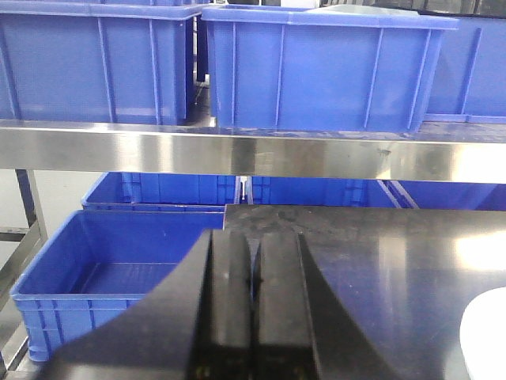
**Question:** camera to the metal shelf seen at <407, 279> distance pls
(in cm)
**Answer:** In camera coordinates, the metal shelf seen at <407, 279> has a depth of 42.4 cm.

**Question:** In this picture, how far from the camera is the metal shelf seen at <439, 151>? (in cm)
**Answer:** The metal shelf seen at <439, 151> has a depth from the camera of 53.0 cm.

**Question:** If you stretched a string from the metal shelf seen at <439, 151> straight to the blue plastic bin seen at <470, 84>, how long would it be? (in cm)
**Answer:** Taking depth into account, the metal shelf seen at <439, 151> and the blue plastic bin seen at <470, 84> are 21.6 cm apart.

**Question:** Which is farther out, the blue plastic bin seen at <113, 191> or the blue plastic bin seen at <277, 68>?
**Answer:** Depth comparison of the blue plastic bin seen at <113, 191> and the blue plastic bin seen at <277, 68>: the farther is the blue plastic bin seen at <113, 191>.

